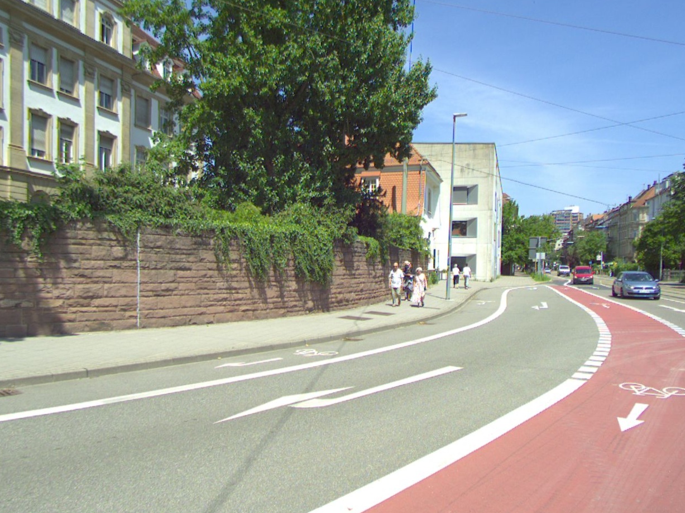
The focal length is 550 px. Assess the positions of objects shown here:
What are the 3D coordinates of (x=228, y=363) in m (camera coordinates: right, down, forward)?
(-1.91, 1.71, 9.04)

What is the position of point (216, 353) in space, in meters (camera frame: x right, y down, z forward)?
(-2.28, 1.68, 9.82)

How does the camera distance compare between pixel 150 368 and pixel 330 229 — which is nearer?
pixel 150 368

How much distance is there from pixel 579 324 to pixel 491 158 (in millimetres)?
43851

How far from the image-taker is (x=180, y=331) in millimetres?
11864

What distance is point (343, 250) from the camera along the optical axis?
1891cm

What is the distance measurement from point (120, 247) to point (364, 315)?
26.1 ft

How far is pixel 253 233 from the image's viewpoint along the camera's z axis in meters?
14.6

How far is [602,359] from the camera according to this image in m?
9.96

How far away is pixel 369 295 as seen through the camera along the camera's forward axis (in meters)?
21.5

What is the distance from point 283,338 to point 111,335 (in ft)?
11.5

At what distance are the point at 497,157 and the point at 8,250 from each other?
199 ft

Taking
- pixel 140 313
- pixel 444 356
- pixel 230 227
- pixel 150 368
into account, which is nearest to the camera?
pixel 150 368

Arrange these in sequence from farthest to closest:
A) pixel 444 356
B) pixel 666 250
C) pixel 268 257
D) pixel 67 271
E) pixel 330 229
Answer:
pixel 666 250 → pixel 330 229 → pixel 268 257 → pixel 67 271 → pixel 444 356

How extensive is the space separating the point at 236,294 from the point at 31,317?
5086 millimetres

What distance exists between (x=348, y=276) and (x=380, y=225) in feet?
25.4

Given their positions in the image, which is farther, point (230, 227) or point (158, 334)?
point (230, 227)

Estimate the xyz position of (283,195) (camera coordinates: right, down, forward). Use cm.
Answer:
(-240, -234, 2224)

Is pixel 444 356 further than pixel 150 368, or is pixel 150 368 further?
pixel 444 356

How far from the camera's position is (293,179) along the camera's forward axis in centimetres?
2246

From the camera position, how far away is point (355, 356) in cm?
997

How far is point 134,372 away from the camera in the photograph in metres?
8.12

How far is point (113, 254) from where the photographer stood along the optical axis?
11.6 metres
